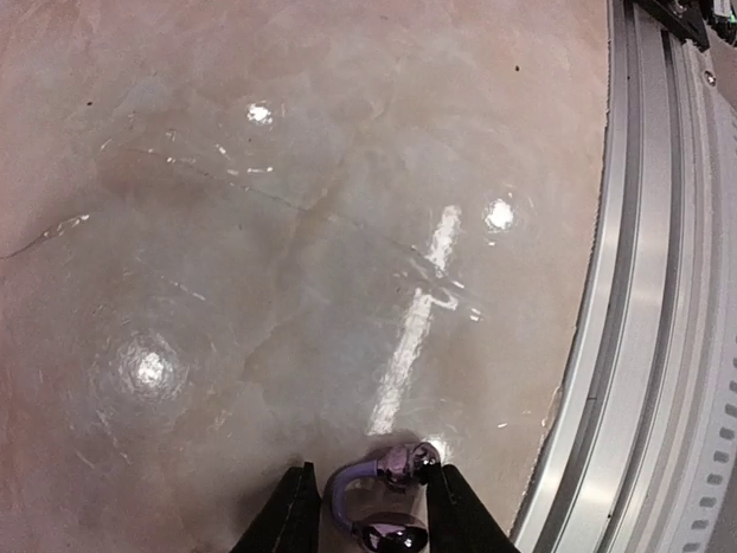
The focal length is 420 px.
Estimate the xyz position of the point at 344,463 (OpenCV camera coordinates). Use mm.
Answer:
(-6, 48, 99)

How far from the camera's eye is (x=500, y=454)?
0.358 ft

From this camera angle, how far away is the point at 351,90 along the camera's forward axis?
0.12 m

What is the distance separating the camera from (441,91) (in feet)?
0.40

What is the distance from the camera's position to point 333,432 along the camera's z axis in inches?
3.94

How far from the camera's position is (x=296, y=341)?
4.00 inches

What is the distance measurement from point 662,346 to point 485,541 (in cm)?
11.6

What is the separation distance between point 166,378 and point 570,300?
4.66 inches

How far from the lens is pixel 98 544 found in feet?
0.26

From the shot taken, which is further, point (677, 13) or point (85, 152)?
point (677, 13)

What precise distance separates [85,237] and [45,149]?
0.107ft

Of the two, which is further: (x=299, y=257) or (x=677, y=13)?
(x=677, y=13)

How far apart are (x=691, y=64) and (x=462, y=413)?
22.9 centimetres

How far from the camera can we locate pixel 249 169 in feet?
0.34

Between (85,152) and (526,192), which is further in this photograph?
(526,192)

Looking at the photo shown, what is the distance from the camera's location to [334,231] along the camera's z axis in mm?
108

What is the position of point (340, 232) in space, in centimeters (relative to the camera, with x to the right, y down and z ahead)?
(-0.7, -1.1, 10.8)

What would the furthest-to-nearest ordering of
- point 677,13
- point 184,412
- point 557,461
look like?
point 677,13 → point 557,461 → point 184,412

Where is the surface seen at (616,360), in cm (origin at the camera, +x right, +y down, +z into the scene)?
(8.4, 2.8, 12.3)

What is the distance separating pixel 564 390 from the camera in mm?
117

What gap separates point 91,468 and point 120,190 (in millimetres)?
74

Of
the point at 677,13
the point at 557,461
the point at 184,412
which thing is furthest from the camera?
the point at 677,13

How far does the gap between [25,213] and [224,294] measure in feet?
0.21
